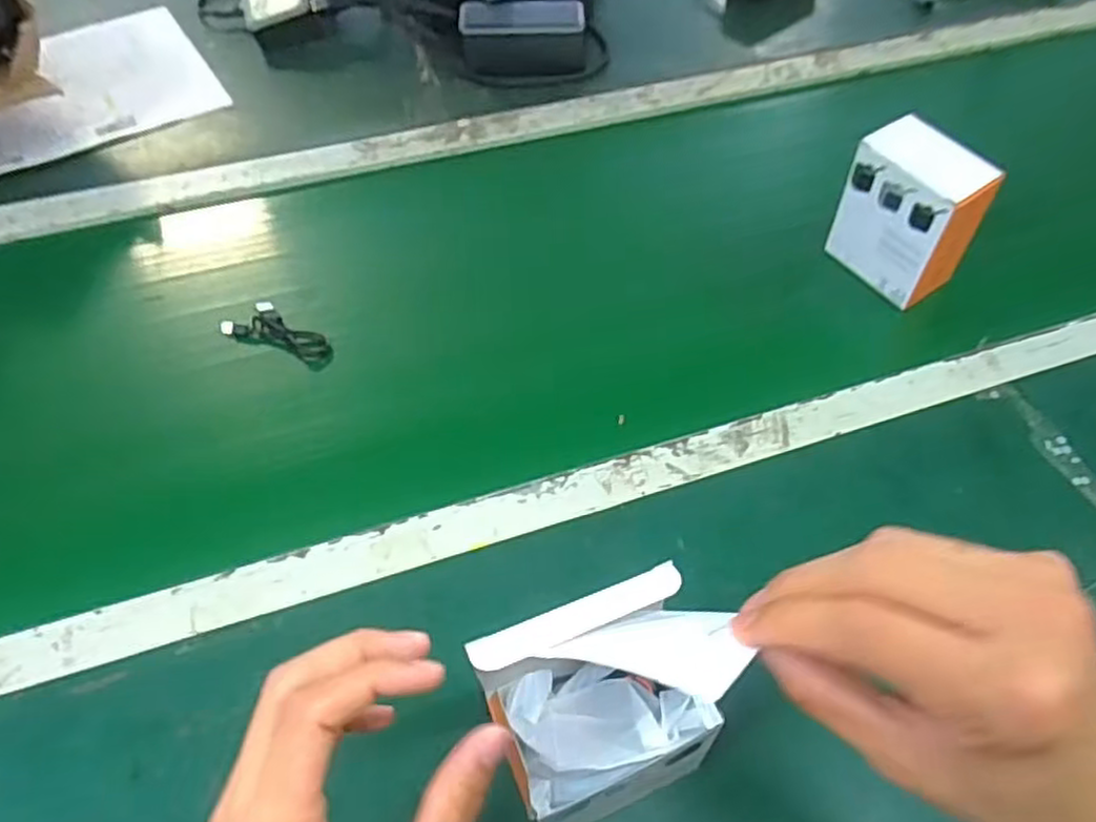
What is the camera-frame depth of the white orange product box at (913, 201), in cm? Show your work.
Opposite edges: (949, 136), (862, 282)
Real span across the line of sight ≈ 14.7 cm
Span in the image = sqrt((949 - 862)^2 + (282 - 136)^2) = 170 px
Focal length ≈ 750 px
Distance = focal length * real span / span in the image = 750 * 14.7 / 170 = 64.9 cm
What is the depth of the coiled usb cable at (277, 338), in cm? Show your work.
Opposite edges: (221, 321), (331, 361)
Real span across the line of sight ≈ 9.8 cm
Span in the image = sqrt((331 - 221)^2 + (361 - 321)^2) = 117 px
Distance = focal length * real span / span in the image = 750 * 9.8 / 117 = 62.8 cm
